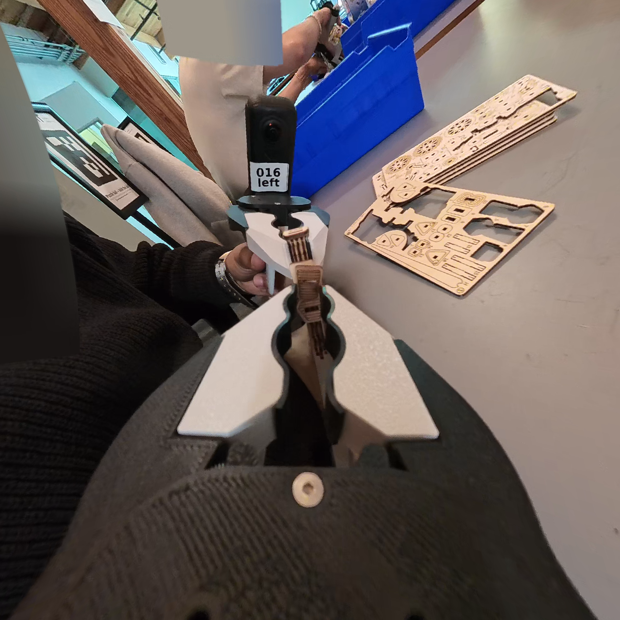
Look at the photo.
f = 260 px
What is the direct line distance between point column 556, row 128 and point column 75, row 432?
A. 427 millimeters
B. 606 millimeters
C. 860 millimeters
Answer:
A.
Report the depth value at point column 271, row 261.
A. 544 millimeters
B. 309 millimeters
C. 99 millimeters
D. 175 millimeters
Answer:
D.
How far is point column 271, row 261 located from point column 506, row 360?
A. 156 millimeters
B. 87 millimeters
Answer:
A.
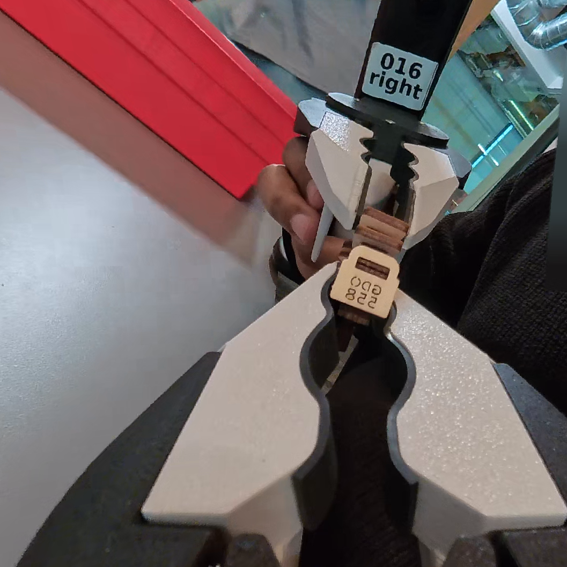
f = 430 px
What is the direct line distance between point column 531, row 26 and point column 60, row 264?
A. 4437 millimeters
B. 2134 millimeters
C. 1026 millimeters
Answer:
A.
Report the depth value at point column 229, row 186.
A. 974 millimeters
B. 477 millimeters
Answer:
B.
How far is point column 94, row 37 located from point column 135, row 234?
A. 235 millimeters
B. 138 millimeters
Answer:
A.
